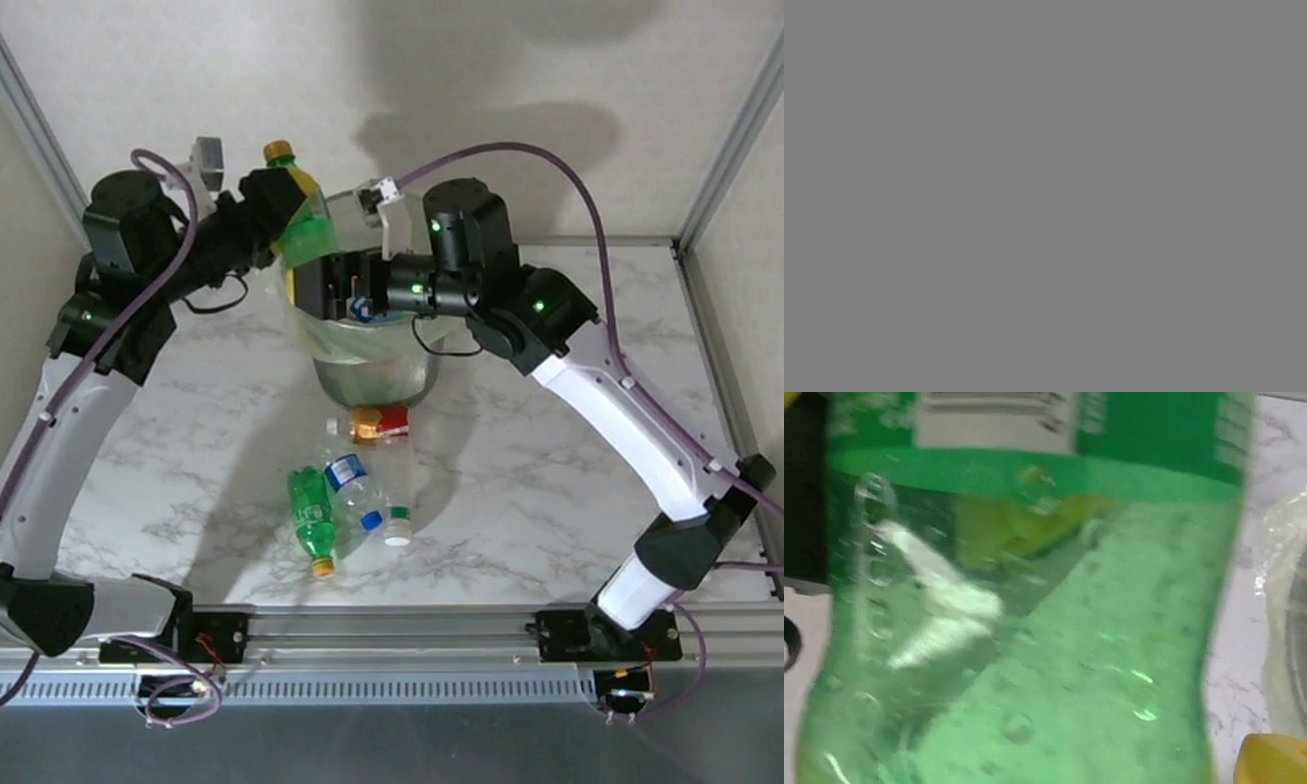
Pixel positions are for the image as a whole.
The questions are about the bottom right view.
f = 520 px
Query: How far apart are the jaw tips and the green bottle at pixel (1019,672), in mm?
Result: 32mm.
